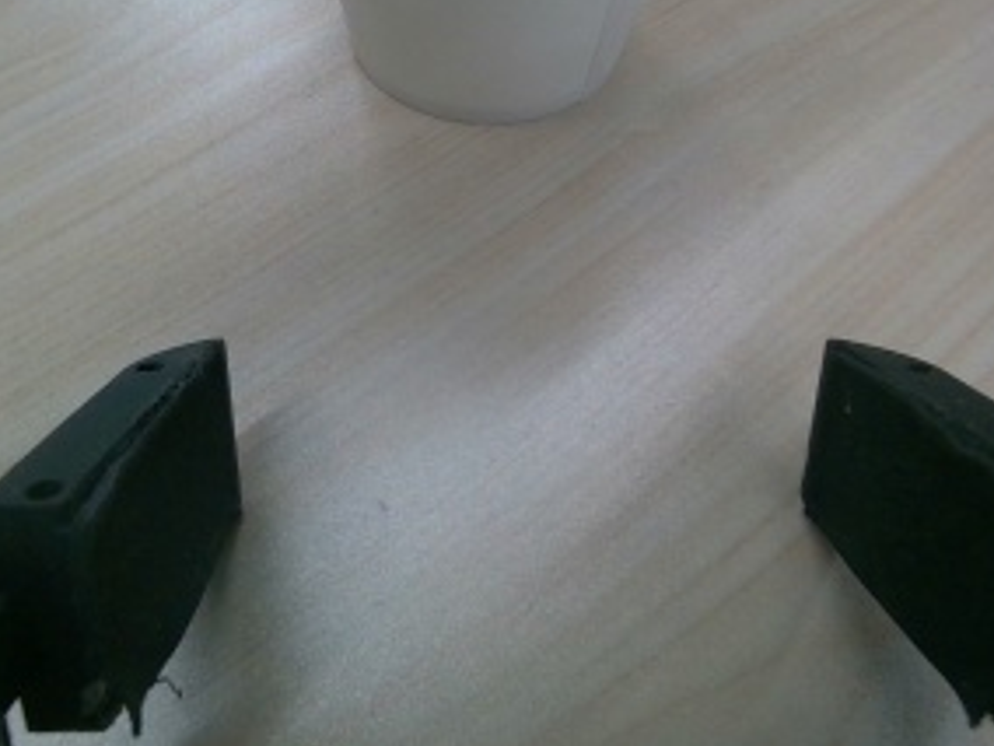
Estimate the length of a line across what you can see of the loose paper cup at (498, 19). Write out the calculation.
Actual size ≈ 5.1 cm
Opposite edges: (348, 19), (635, 19)
Size in pixels = 635 - 348 = 287 px
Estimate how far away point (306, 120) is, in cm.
14.3
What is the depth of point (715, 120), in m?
0.14
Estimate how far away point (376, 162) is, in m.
0.14
